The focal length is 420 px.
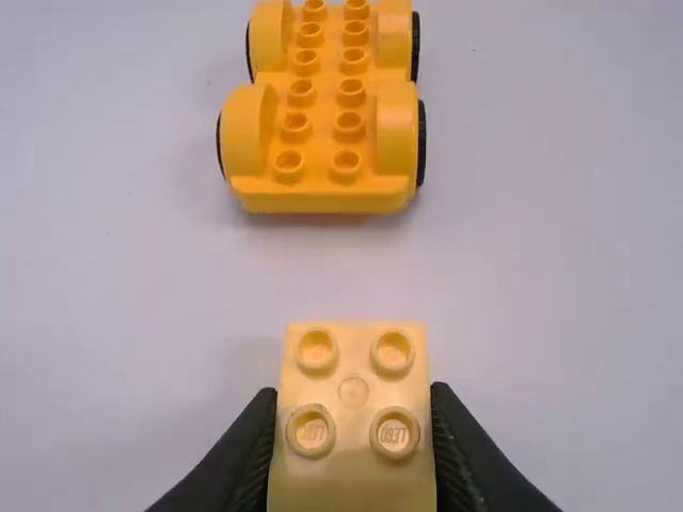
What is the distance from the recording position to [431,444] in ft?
0.265

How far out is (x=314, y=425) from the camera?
0.280 ft

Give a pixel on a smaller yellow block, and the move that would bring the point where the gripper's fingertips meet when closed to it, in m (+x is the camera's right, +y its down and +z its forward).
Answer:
(353, 468), offset (0.000, 0.007, -0.013)

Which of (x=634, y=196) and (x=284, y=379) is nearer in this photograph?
(x=284, y=379)

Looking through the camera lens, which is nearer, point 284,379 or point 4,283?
point 284,379

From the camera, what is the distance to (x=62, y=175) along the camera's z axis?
6.01 inches

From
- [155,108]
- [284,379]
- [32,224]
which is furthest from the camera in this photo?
[155,108]

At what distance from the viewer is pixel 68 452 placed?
10.5cm

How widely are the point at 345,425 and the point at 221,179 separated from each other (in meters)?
0.099

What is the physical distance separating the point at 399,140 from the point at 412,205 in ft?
0.097

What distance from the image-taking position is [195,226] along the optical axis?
13.8 centimetres

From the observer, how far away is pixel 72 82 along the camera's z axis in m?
0.180

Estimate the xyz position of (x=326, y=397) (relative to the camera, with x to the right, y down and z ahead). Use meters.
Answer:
(-0.005, 0.029, 0.088)

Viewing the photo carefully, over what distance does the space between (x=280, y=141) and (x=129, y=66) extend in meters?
0.110

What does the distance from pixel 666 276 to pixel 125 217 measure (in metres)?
0.171

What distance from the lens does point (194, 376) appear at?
0.113m

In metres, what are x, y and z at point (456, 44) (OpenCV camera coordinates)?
(0.046, -0.094, 0.179)

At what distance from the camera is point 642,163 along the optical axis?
14.1 centimetres
